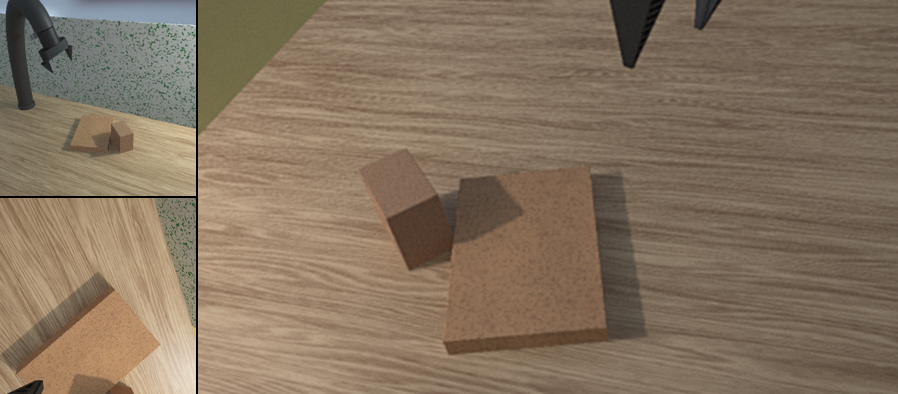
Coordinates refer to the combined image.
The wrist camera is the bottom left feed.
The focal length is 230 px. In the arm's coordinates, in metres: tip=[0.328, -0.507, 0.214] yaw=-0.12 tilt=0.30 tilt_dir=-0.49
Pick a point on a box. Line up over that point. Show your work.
Box: at (89, 353)
Spot straight below the gripper: (73, 277)
Error right in the image ≈ 0.016 m
Error up in the image ≈ -0.137 m
Image right, in the arm's axes = (cos(yaw), sin(yaw)) = (cos(-0.12), sin(-0.12)) = (0.993, -0.120)
Image up, in the arm's axes = (-sin(yaw), cos(yaw)) = (0.120, 0.993)
Move = error right × image right + error up × image up = 0.016 × (0.993, -0.120) + (-0.137) × (0.120, 0.993) = (-0.001, -0.138) m
Goal = tip + move = (0.328, -0.507) + (-0.001, -0.138) = (0.327, -0.645) m
Distance to move = √((-0.001)² + (-0.138)²) = 0.138 m
Lined up before the move (within 0.02 m)? 0.138 ≥ 0.02, so no
